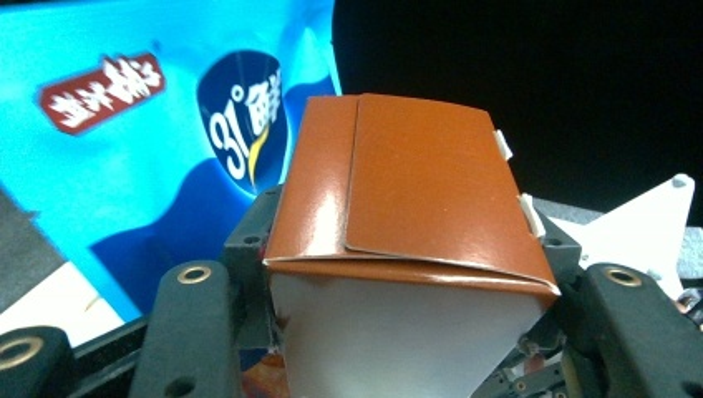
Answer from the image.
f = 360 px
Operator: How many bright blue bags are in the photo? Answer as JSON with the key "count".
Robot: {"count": 1}
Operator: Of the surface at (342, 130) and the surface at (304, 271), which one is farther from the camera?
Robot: the surface at (342, 130)
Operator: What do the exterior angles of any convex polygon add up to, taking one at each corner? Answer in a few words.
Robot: 360 degrees
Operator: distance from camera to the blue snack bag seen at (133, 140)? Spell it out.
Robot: one hundred two millimetres
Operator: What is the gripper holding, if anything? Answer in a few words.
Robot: A box with a brown top
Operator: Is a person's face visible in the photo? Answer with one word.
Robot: No
